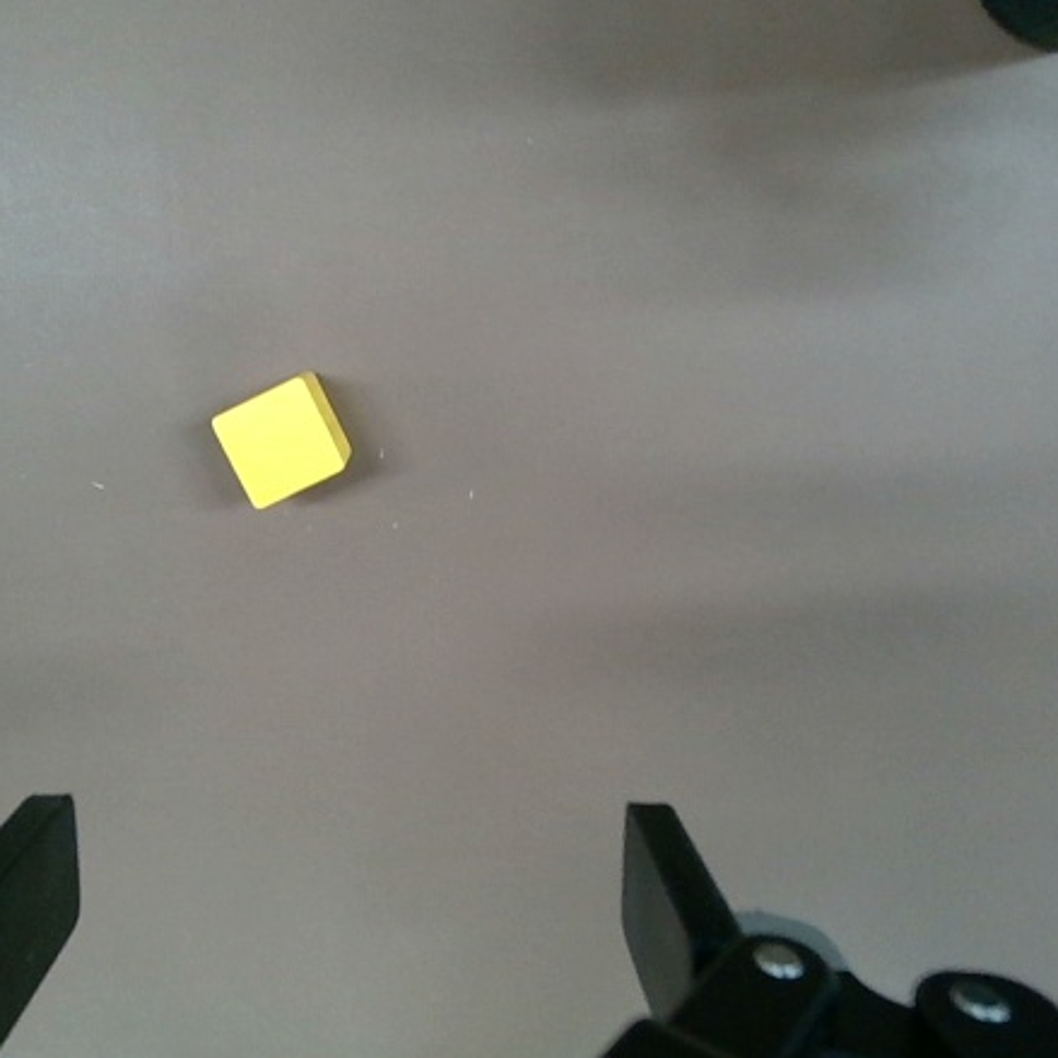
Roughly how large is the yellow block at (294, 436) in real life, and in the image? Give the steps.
True span ≈ 5.5 cm
Endpoints: (233, 467), (336, 415)
Span in pixels = √((336 − 233)² + (467 − 415)²) = 115 px
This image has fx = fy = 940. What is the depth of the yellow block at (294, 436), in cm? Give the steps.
Depth = focal length × true span / span in pixels = 940 × 5.5 / 115 = 45.0 cm
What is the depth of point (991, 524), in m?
0.503
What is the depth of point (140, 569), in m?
0.507
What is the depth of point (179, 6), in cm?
45.1
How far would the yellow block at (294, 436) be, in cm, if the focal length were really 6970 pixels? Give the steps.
Depth = focal length × true span / span in pixels = 6970 × 5.5 / 115 = 333.3 cm
